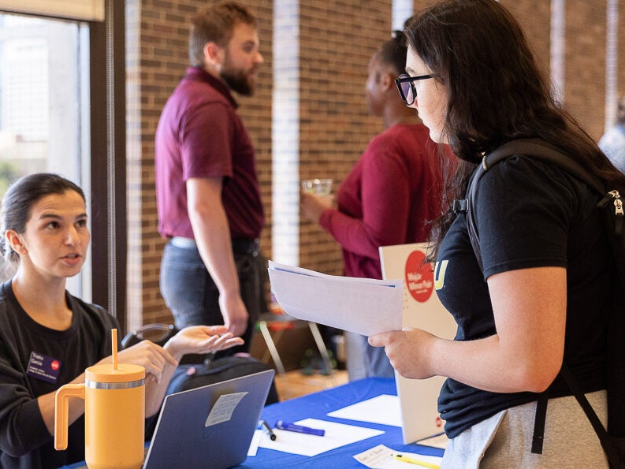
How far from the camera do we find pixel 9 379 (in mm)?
1992

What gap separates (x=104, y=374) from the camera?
148 cm

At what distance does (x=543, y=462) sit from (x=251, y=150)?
2291 millimetres

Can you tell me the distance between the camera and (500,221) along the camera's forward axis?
1.23 metres

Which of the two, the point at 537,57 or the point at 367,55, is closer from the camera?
the point at 537,57

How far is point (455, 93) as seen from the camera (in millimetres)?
1345

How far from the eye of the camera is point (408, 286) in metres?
2.25

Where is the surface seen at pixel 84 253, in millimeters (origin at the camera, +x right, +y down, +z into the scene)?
(-581, 48, 2255)

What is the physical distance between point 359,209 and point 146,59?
7.04 feet

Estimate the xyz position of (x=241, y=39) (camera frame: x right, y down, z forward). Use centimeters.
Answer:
(-28, -76, 344)

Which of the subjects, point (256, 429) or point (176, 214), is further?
point (176, 214)

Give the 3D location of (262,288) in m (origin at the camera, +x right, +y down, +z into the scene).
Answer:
(-0.31, 0.33, 5.46)

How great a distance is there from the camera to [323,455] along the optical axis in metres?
1.98

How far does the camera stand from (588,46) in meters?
9.81

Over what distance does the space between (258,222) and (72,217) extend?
134cm

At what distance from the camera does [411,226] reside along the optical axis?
320 cm

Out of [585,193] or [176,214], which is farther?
[176,214]

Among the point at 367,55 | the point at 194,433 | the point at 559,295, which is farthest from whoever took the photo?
the point at 367,55

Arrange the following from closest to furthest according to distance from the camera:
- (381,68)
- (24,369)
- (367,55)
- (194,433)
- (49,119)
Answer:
(194,433), (24,369), (381,68), (49,119), (367,55)

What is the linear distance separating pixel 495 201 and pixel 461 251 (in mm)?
138

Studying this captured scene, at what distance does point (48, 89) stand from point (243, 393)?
8.08ft

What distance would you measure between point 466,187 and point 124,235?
2.75 metres

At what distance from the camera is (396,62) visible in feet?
9.84
